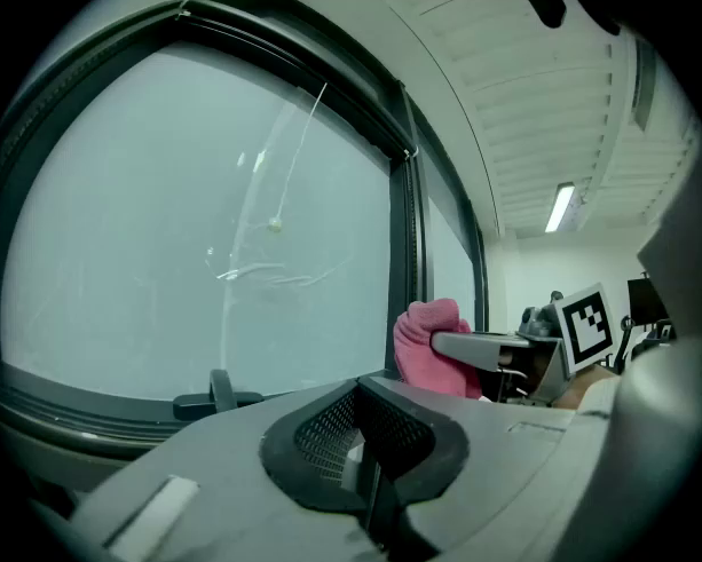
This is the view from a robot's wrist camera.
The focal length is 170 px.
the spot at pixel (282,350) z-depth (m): 0.259
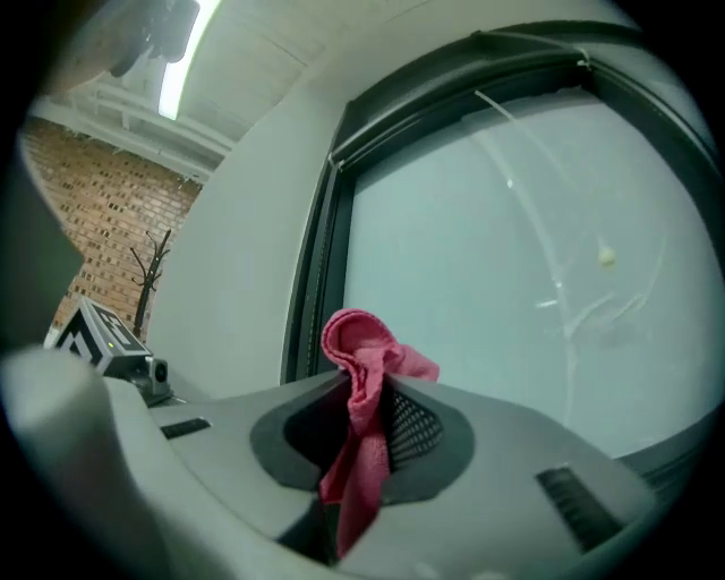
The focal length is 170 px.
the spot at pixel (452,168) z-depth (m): 0.298
